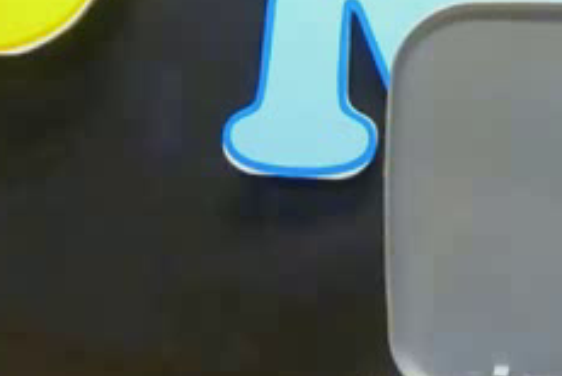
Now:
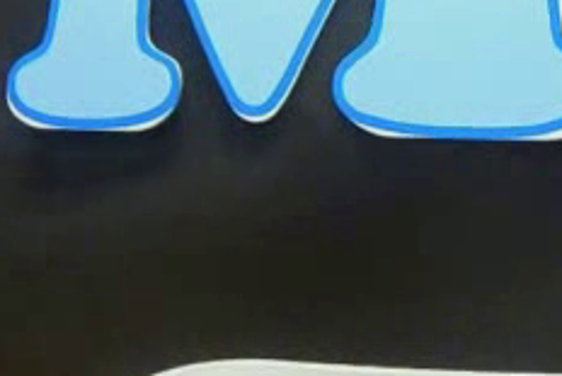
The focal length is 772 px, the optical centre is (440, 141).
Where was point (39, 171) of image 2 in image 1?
[250, 207]
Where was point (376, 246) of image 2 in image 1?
hidden
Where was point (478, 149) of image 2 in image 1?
out of view
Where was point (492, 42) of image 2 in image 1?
out of view
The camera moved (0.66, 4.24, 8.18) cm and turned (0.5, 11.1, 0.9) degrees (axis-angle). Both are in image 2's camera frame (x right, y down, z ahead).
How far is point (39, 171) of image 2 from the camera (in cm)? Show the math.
In image 1: (250, 207)
Lens distortion: too large to triangulate
Estimated depth ≈ 43.1 cm
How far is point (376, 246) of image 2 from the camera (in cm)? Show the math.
In image 1: hidden, so can't triangulate
Estimated depth ≈ 44.1 cm
